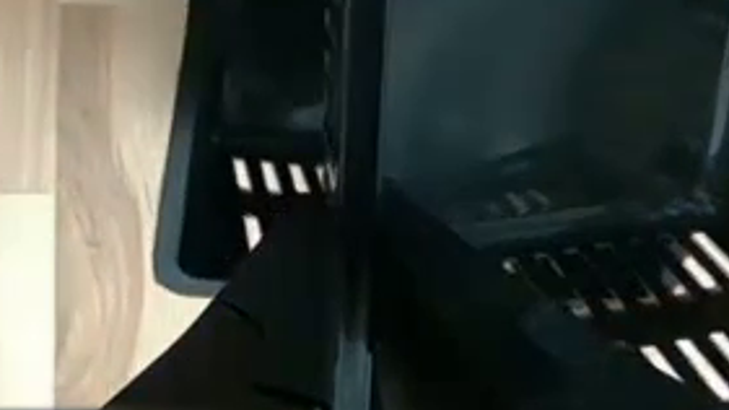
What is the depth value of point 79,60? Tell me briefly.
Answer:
The estimated depth of point 79,60 from the camera is 187mm.
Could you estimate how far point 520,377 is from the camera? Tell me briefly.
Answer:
From the lens, point 520,377 is about 65mm away.
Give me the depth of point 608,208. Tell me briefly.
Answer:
The image puts point 608,208 at a depth of 193mm.
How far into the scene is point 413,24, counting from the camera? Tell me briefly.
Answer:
Looking through the camera, point 413,24 is about 170mm away.
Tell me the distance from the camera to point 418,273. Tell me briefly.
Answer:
Point 418,273 is at a depth of 83mm.
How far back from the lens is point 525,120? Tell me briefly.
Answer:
The range from the camera to point 525,120 is 184mm.
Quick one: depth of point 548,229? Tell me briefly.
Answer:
The camera is separated from point 548,229 by 188mm.
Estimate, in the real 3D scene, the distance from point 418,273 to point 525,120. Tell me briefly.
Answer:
Going straight from point 418,273 to point 525,120 covers 107mm.
